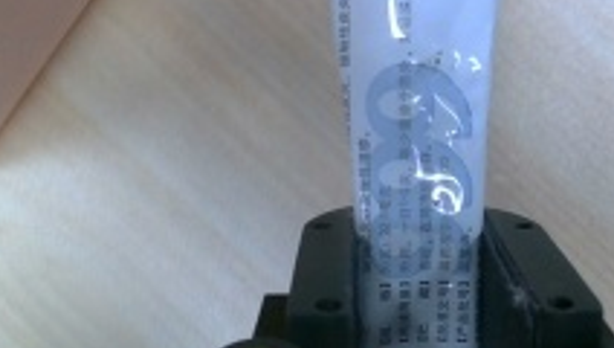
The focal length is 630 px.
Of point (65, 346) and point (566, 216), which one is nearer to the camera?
point (566, 216)

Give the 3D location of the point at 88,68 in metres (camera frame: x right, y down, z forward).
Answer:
(-0.048, -0.023, 0.146)

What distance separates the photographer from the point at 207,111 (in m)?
0.142

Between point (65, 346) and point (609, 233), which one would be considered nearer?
point (609, 233)

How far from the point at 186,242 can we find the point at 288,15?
0.184 ft

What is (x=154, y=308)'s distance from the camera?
0.504ft

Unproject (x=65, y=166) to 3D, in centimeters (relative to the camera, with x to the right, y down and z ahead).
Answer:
(-5.5, -0.1, 15.1)

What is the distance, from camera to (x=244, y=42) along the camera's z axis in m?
0.138

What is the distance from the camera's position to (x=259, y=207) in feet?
0.472

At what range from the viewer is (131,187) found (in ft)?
0.489

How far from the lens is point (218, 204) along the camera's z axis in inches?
5.73

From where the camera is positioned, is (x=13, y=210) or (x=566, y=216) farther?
(x=13, y=210)

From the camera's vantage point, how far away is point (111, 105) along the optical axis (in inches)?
5.77

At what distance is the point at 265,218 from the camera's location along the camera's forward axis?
5.67 inches

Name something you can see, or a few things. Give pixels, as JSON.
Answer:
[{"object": "tube", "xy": [421, 94]}]

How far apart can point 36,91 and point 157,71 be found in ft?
0.097

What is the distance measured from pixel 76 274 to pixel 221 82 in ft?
0.196
